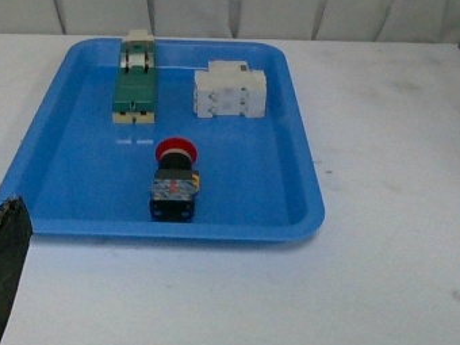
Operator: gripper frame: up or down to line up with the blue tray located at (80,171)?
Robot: down
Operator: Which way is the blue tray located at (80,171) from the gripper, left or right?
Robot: left
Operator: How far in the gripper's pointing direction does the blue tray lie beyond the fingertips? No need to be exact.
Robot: 0.33 m
